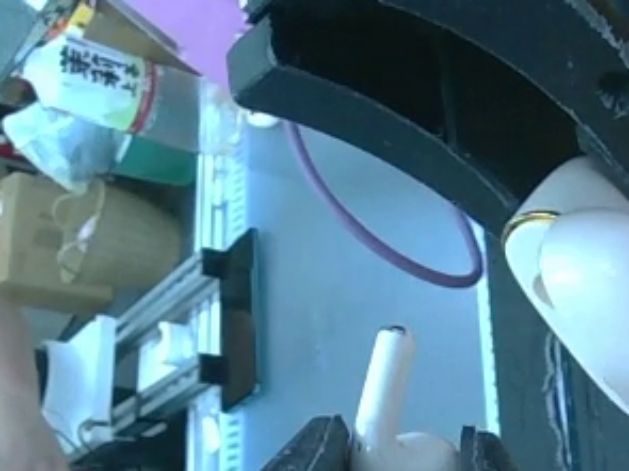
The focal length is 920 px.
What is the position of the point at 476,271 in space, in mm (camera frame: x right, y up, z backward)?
(103, -23, -573)

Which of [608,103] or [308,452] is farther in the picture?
[608,103]

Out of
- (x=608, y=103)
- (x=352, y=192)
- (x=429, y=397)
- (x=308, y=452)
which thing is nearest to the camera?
(x=308, y=452)

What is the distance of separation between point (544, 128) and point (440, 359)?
431 mm

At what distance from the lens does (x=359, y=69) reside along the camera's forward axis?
16.9 cm

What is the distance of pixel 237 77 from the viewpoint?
0.174 meters

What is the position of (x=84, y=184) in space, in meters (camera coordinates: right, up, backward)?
(-0.819, 0.174, -3.500)

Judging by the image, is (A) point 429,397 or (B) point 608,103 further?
(A) point 429,397

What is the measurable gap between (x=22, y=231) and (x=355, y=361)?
11.382 feet

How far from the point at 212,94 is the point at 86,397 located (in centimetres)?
39.0

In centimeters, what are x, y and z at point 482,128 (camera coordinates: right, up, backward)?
(3.3, 2.0, -17.6)

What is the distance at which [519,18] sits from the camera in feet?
0.442

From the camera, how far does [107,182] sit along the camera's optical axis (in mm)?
3627

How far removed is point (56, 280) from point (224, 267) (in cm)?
314.4

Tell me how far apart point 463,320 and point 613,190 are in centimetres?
43.2

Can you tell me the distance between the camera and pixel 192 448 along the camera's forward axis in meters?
0.925

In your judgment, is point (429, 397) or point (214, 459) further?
point (214, 459)

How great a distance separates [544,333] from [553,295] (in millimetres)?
374

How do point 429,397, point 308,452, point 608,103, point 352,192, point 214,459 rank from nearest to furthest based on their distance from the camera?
point 308,452, point 608,103, point 429,397, point 352,192, point 214,459

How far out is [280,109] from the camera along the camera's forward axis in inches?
6.93

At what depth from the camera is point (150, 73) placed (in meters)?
0.993

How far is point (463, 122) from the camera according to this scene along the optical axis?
175mm

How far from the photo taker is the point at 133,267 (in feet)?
12.344
